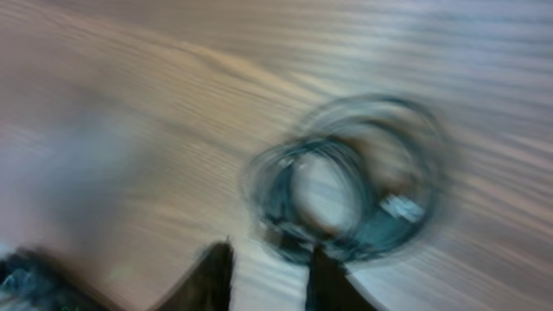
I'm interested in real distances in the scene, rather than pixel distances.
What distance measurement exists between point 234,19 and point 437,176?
18.2cm

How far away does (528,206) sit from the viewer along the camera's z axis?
16.5 cm

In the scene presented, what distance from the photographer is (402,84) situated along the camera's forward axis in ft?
0.578

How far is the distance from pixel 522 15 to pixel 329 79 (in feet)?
0.346

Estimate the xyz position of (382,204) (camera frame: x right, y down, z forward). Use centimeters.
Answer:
(7.7, 3.6, 19.9)

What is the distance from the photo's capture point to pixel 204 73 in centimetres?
23.4

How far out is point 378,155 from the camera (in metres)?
0.193

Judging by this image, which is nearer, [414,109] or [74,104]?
[414,109]

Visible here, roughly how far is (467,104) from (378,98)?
0.050 m

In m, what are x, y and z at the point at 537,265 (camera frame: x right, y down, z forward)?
(0.161, 0.068, 0.170)

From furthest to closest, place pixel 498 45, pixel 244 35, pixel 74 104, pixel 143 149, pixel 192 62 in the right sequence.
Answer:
pixel 74 104 → pixel 143 149 → pixel 192 62 → pixel 244 35 → pixel 498 45

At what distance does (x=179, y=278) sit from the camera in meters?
0.314

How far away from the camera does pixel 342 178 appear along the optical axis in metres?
0.207

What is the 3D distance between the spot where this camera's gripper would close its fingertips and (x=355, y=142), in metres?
0.124

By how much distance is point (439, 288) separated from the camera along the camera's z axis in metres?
0.197

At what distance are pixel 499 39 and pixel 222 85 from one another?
0.183m

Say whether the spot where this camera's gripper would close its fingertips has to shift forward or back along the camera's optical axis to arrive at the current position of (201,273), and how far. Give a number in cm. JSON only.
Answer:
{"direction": "back", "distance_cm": 2.6}

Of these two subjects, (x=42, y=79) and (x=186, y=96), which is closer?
(x=186, y=96)

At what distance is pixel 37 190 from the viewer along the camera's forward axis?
397 mm

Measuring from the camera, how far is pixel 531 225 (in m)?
0.166

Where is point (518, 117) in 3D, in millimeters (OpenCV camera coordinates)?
(138, -20, 156)

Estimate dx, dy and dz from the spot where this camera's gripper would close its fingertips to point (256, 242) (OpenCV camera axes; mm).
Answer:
(-16, 46, 161)

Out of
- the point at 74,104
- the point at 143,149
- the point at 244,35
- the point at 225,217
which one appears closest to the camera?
the point at 244,35

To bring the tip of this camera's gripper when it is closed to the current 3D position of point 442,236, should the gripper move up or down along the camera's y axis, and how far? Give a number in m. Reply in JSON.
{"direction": "down", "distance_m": 0.021}

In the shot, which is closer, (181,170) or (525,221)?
(525,221)

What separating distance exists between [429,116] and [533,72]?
0.053 meters

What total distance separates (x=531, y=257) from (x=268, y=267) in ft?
0.620
